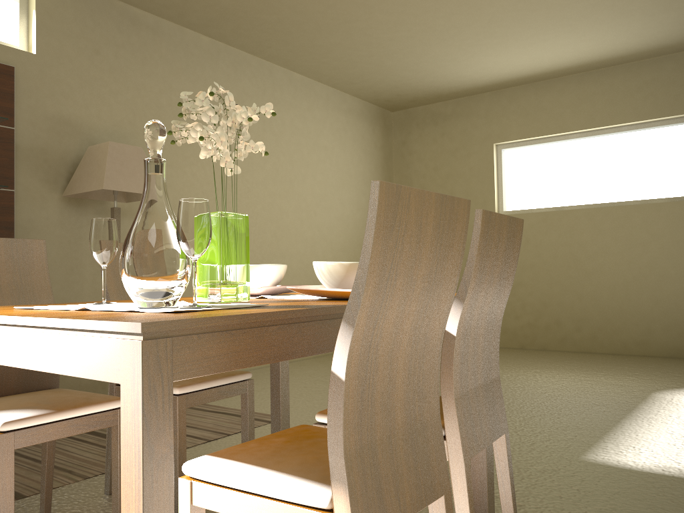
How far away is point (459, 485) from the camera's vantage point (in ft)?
4.82

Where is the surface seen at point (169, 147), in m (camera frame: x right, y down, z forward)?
(-1.42, -0.90, 4.86)

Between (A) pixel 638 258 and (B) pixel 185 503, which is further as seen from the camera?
(A) pixel 638 258

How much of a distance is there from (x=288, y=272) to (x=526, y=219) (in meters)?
2.77

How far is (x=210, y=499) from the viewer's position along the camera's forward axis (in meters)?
1.20

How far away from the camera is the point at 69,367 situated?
1.06 metres

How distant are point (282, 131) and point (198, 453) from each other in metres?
3.81

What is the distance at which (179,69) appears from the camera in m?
4.97

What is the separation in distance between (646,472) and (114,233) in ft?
7.67

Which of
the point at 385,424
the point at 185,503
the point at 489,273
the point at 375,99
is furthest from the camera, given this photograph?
the point at 375,99

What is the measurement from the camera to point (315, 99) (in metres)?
6.45

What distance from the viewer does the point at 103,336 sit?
3.30 feet

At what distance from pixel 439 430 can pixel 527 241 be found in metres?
5.73

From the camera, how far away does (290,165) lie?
6078mm

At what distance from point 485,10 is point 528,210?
8.63ft

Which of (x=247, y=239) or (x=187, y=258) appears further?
(x=247, y=239)

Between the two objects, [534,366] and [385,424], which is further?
[534,366]

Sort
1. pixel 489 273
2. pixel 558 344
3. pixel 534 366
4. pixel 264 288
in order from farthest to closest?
pixel 558 344 → pixel 534 366 → pixel 264 288 → pixel 489 273

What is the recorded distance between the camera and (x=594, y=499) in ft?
7.30

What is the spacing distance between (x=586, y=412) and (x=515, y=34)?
3389 mm

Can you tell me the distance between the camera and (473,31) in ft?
17.1

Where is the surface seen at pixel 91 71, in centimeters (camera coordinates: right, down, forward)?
(-183, -135, 433)

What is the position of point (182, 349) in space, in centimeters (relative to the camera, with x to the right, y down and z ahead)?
(-27, 16, 100)
